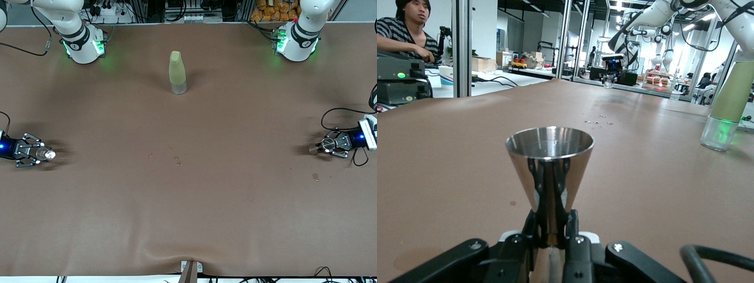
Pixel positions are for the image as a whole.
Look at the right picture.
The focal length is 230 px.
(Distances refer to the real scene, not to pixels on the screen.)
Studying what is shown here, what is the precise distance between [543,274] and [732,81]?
673 mm

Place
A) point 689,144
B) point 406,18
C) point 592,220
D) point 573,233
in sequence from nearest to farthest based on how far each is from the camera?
point 573,233
point 592,220
point 689,144
point 406,18

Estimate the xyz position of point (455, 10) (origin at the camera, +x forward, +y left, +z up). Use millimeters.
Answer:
(619, 305, 365)

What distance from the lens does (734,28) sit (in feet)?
2.75

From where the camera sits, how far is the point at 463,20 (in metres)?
0.63

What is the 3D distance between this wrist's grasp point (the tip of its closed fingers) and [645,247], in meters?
0.14

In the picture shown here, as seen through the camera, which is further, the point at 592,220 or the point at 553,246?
the point at 592,220

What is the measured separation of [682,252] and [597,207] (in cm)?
12.3

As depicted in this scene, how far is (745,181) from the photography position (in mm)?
454

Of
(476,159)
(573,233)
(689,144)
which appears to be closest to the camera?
(573,233)

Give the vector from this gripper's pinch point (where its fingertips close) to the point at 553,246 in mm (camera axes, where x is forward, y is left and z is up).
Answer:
(-30, -3, 2)

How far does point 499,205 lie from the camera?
0.901ft

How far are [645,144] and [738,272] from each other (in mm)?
371

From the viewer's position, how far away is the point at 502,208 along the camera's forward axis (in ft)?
0.89

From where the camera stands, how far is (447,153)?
0.38 m

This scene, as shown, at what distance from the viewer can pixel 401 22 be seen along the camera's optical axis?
5.226ft

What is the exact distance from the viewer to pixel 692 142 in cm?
66.7

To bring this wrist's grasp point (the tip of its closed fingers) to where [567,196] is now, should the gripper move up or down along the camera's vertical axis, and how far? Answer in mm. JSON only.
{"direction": "up", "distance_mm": 35}

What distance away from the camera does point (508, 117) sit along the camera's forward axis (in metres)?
0.63

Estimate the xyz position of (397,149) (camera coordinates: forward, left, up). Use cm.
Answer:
(36.5, 27.4, -0.8)

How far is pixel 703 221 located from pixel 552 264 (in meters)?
0.26

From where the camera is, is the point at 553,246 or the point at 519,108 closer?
the point at 553,246

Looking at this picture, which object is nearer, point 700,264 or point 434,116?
point 700,264

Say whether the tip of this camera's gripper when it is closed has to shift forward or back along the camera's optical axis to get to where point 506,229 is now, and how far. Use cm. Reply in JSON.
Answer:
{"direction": "forward", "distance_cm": 7.5}

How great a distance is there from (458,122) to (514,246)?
472 mm

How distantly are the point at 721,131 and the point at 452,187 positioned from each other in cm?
65.8

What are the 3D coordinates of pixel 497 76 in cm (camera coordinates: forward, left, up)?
(157.8, 48.8, 46.9)
